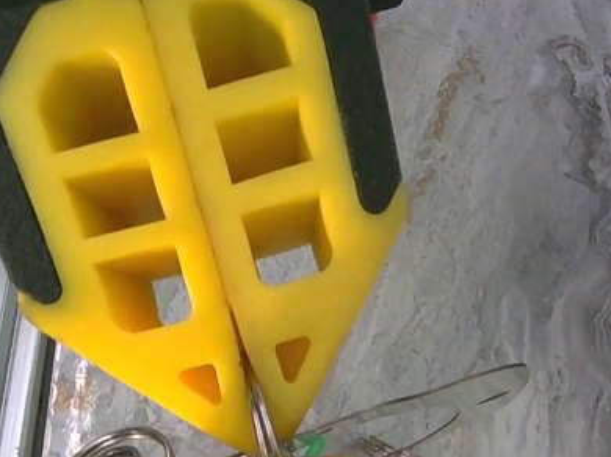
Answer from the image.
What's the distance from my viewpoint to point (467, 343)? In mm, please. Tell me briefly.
276 mm.
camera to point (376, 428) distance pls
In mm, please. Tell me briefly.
About 256 mm from the camera.
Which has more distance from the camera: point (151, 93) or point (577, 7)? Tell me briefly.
The farther one is point (577, 7).
